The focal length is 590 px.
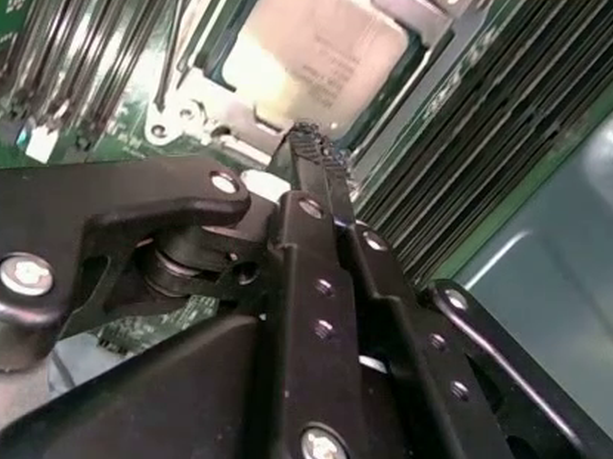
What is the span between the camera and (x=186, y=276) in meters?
0.107

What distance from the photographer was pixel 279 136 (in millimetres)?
180

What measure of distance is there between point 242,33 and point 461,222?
9.9 centimetres

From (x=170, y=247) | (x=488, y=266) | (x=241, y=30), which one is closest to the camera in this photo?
(x=170, y=247)

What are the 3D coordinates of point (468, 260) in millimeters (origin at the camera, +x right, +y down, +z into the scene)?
(58, 11, 217)

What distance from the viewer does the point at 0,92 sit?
16.2cm

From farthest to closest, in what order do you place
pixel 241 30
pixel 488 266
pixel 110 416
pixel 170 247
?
pixel 488 266 → pixel 241 30 → pixel 170 247 → pixel 110 416

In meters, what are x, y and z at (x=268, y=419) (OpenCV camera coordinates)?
(-0.004, 0.021, 0.066)

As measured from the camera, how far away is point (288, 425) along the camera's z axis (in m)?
0.064

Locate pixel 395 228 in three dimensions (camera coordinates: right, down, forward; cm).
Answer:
(3.0, -0.1, 20.6)

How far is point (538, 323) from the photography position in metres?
0.180

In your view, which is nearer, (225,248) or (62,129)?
(225,248)

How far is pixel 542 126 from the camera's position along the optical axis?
0.189 m

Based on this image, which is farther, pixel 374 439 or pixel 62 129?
pixel 62 129

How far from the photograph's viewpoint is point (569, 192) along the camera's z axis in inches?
7.58

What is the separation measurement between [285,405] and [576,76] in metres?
0.156

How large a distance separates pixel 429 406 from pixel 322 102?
0.112 meters

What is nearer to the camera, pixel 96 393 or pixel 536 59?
pixel 96 393

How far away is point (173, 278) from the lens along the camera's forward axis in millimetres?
106

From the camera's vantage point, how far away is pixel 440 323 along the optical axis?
0.345 ft

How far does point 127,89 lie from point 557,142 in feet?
0.449

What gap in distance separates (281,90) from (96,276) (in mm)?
96

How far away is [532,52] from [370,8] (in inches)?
2.04
